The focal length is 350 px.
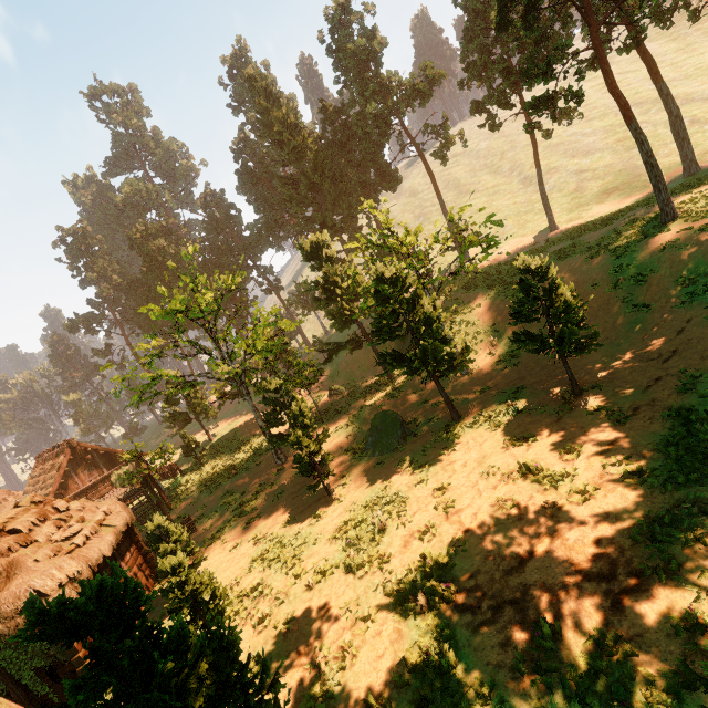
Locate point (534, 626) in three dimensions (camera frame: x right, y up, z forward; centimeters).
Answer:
(367, -554, 719)

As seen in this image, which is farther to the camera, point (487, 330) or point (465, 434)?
point (487, 330)

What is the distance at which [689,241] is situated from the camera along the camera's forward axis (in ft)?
57.4

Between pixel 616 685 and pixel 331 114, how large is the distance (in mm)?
49864

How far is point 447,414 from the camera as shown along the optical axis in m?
19.2

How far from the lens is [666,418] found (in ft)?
36.3

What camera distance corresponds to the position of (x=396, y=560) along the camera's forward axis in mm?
11172

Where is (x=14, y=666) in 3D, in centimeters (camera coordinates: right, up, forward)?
(-1062, -979, 1109)

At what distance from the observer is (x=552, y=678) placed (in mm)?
6379

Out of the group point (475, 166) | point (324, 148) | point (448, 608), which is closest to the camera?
point (448, 608)

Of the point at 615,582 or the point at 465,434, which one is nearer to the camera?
the point at 615,582

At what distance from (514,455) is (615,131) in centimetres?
5352

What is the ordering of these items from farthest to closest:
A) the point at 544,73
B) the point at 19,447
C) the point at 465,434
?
the point at 19,447 > the point at 544,73 > the point at 465,434

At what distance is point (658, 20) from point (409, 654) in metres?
46.5

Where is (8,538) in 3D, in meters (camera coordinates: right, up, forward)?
(-12.02, -6.41, 12.31)

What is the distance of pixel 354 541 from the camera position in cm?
1270

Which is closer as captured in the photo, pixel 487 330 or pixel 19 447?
pixel 487 330

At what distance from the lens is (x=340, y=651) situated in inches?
363

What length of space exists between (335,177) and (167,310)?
111 feet

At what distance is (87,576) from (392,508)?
36.2ft

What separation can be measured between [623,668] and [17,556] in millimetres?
16785

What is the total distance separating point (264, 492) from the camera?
21406mm

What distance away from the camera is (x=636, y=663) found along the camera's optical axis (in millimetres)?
6062
